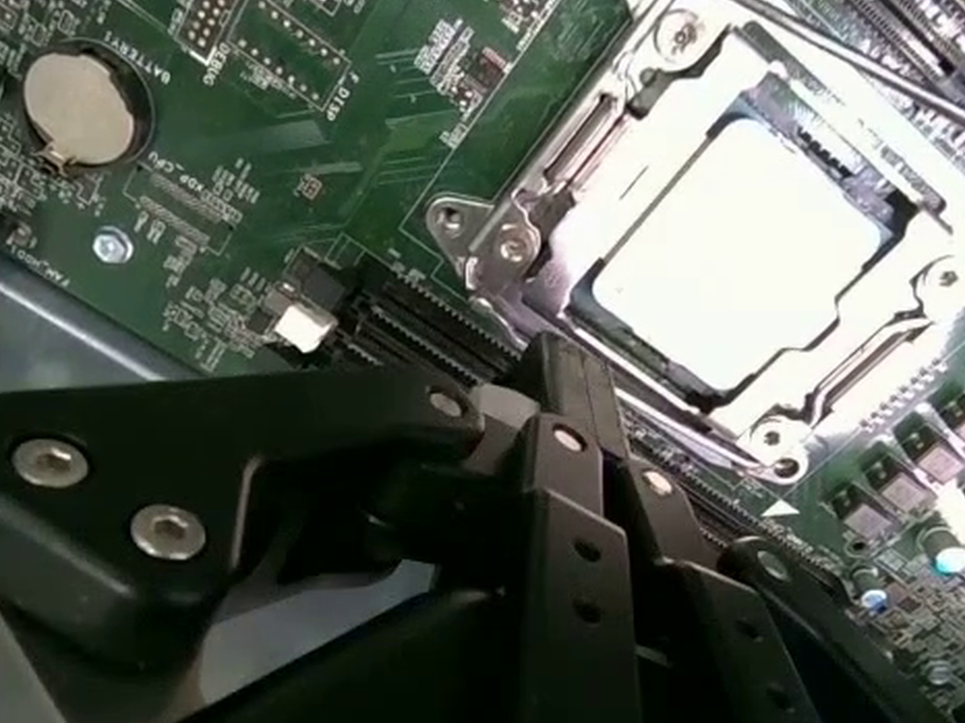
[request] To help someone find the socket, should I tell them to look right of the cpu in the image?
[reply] no
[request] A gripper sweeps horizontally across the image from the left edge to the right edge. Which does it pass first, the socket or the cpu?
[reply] the socket
